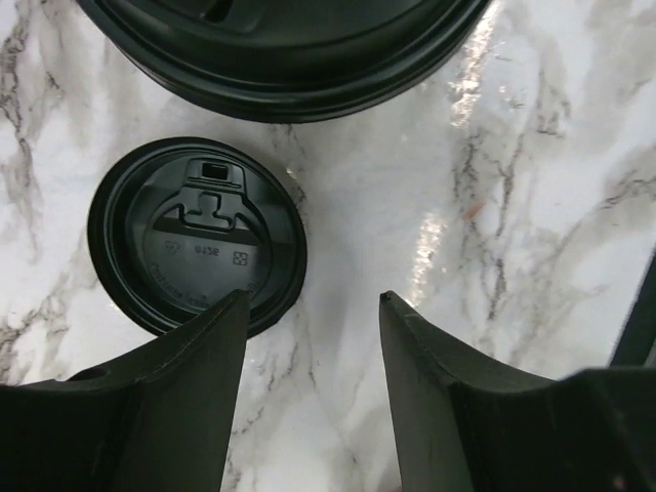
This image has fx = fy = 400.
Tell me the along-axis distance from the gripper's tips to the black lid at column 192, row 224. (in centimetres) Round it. around 4 cm
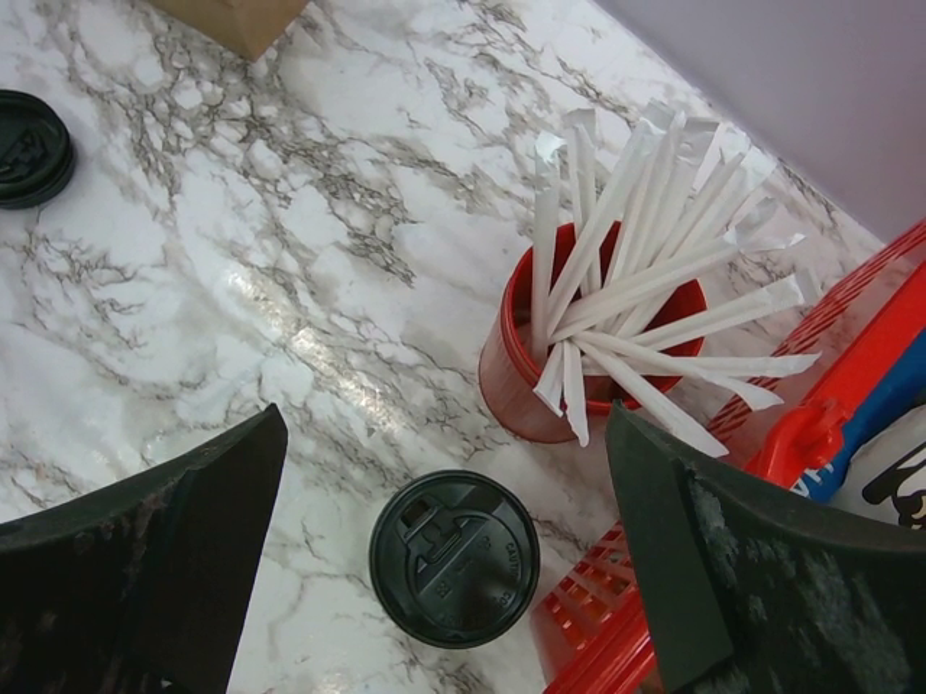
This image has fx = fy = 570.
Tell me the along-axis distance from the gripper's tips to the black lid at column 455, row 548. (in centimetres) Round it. around 3 cm
